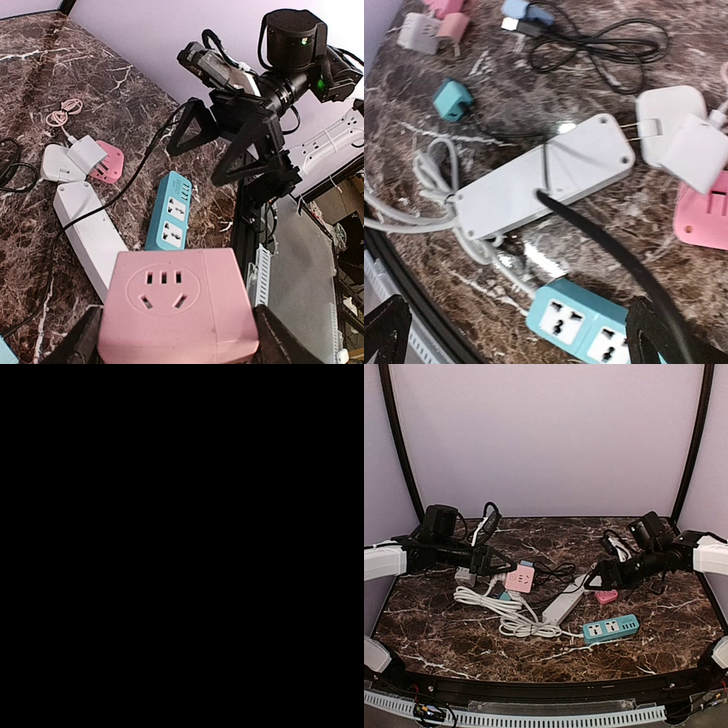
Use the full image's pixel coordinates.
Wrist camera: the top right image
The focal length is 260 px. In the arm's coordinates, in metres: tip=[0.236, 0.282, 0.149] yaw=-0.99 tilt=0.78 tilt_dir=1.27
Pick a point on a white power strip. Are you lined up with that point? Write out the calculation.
White power strip: pixel (540, 178)
Where the gripper would land if it went straight down: (605, 258)
Gap right in the image ≈ -0.042 m
Gap up in the image ≈ 0.068 m
Image right, in the arm's axes = (cos(yaw), sin(yaw)) = (cos(-0.99), sin(-0.99)) = (0.549, -0.836)
Image up, in the arm's axes = (-sin(yaw), cos(yaw)) = (0.836, 0.549)
Move = gap right * image right + gap up * image up = -0.042 * (0.549, -0.836) + 0.068 * (0.836, 0.549) = (0.034, 0.072) m
Goal = tip + move = (0.236, 0.282) + (0.034, 0.072) = (0.270, 0.354) m
Distance to move = sqrt(0.034^2 + 0.072^2) = 0.080 m
Lined up (within 0.02 m)? 0.080 >= 0.02, so no
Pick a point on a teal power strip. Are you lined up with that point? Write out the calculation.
Teal power strip: pixel (587, 323)
Where the gripper would land if it went straight down: (605, 258)
Gap right in the image ≈ -0.005 m
Gap up in the image ≈ -0.049 m
Image right, in the arm's axes = (cos(yaw), sin(yaw)) = (cos(-0.99), sin(-0.99)) = (0.549, -0.836)
Image up, in the arm's axes = (-sin(yaw), cos(yaw)) = (0.836, 0.549)
Move = gap right * image right + gap up * image up = -0.005 * (0.549, -0.836) + (-0.049) * (0.836, 0.549) = (-0.044, -0.023) m
Goal = tip + move = (0.236, 0.282) + (-0.044, -0.023) = (0.192, 0.259) m
Distance to move = sqrt((-0.044)^2 + (-0.023)^2) = 0.050 m
Lined up (within 0.02 m)? 0.050 >= 0.02, so no
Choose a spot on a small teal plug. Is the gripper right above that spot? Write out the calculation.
Small teal plug: pixel (451, 101)
Where the gripper would land if it went straight down: (605, 258)
Gap right in the image ≈ -0.168 m
Gap up in the image ≈ 0.176 m
Image right, in the arm's axes = (cos(yaw), sin(yaw)) = (cos(-0.99), sin(-0.99)) = (0.549, -0.836)
Image up, in the arm's axes = (-sin(yaw), cos(yaw)) = (0.836, 0.549)
Move = gap right * image right + gap up * image up = -0.168 * (0.549, -0.836) + 0.176 * (0.836, 0.549) = (0.055, 0.237) m
Goal = tip + move = (0.236, 0.282) + (0.055, 0.237) = (0.291, 0.519) m
Distance to move = sqrt(0.055^2 + 0.237^2) = 0.243 m
Lined up (within 0.02 m)? 0.243 >= 0.02, so no
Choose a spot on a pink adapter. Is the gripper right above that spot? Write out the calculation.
Pink adapter: pixel (714, 212)
Where the gripper would land if it went straight down: (605, 258)
Gap right in the image ≈ 0.092 m
Gap up in the image ≈ 0.036 m
Image right, in the arm's axes = (cos(yaw), sin(yaw)) = (cos(-0.99), sin(-0.99)) = (0.549, -0.836)
Image up, in the arm's axes = (-sin(yaw), cos(yaw)) = (0.836, 0.549)
Move = gap right * image right + gap up * image up = 0.092 * (0.549, -0.836) + 0.036 * (0.836, 0.549) = (0.081, -0.057) m
Goal = tip + move = (0.236, 0.282) + (0.081, -0.057) = (0.317, 0.225) m
Distance to move = sqrt(0.081^2 + (-0.057)^2) = 0.099 m
Lined up (within 0.02 m)? 0.099 >= 0.02, so no
